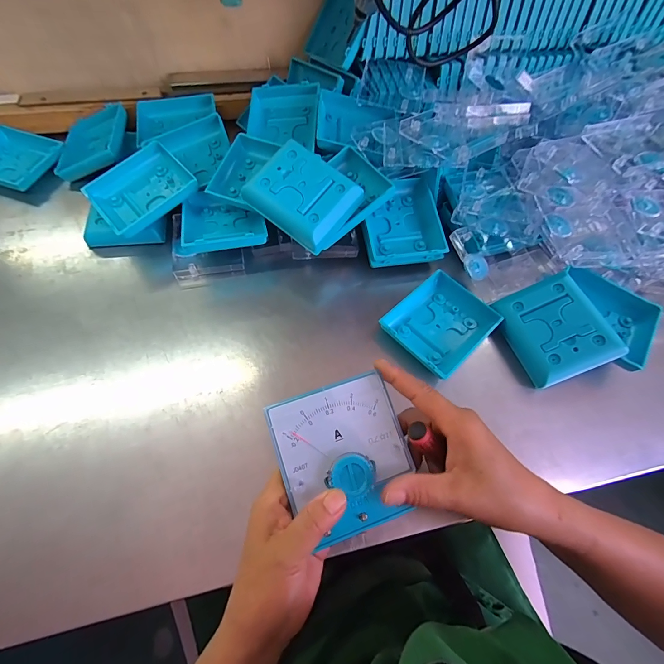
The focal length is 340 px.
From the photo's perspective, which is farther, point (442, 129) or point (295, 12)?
point (295, 12)

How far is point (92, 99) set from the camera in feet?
1.76

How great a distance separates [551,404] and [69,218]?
65.1cm

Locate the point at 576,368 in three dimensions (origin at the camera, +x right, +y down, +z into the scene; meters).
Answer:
(0.252, 0.037, 0.352)

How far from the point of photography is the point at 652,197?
0.42 metres

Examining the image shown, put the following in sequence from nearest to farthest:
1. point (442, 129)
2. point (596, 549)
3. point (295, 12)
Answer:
point (596, 549) → point (442, 129) → point (295, 12)

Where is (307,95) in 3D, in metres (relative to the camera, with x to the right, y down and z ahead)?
(-0.034, -0.325, 0.469)

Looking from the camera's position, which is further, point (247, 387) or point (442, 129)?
point (442, 129)

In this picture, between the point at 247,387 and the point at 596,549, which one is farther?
the point at 247,387

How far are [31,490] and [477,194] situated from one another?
0.57 m

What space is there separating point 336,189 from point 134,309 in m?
0.27

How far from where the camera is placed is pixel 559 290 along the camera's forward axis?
38.0 cm

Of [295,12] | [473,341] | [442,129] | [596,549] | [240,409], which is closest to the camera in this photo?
[596,549]

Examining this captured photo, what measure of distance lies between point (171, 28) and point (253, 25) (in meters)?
0.12

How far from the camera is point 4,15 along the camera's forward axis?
45.3 cm

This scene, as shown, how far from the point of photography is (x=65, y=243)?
17.42 inches

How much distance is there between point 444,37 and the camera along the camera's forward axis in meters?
0.49

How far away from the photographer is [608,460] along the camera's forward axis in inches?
13.94

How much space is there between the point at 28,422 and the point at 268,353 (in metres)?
0.24

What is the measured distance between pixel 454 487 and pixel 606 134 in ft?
1.65

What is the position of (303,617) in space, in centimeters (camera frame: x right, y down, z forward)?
(-2.0, 20.4, 24.4)

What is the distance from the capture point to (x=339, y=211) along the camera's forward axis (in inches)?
14.99

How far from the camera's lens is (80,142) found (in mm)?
504
